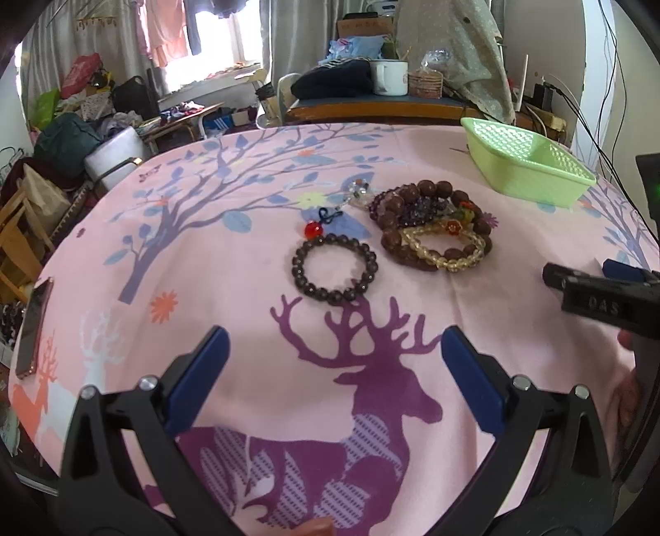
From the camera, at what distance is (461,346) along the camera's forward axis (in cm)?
8.9

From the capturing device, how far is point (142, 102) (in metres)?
1.291

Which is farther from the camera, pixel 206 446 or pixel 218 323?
pixel 218 323

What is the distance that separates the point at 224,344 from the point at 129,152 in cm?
179.6

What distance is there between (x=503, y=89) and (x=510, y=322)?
1.645 ft

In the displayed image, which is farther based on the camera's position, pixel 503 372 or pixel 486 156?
pixel 486 156

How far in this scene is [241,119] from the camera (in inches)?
64.20

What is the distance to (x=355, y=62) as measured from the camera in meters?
0.433

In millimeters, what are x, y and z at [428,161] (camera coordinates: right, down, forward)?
(125, -132, 302)

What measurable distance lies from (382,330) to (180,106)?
6.345 ft

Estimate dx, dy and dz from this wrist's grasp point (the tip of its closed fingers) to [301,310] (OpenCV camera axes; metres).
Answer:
(-0.021, -0.002, 0.032)

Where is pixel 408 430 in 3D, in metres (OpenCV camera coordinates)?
(0.038, 0.087, 0.105)

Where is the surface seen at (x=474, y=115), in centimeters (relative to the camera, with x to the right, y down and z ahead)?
(29.9, -31.0, 41.8)

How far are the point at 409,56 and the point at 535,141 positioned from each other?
37.6cm

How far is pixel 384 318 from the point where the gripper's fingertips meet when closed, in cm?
3.8

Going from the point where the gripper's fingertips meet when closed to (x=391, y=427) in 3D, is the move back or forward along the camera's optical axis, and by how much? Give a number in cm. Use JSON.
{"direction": "back", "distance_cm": 2.3}

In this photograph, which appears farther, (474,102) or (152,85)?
(152,85)

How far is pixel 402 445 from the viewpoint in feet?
0.328

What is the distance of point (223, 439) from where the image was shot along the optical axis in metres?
0.105

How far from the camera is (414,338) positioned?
141 mm

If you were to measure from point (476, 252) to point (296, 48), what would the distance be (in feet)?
5.478

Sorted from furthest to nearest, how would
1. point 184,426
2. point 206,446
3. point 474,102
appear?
point 474,102, point 206,446, point 184,426

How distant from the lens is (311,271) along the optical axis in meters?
0.184

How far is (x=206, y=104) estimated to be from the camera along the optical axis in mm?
1512

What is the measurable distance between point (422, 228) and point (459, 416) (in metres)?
0.145

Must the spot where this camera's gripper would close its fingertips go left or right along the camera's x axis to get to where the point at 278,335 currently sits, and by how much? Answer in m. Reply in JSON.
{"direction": "left", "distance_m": 0.034}

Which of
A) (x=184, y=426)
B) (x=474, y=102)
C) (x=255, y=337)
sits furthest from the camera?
(x=474, y=102)
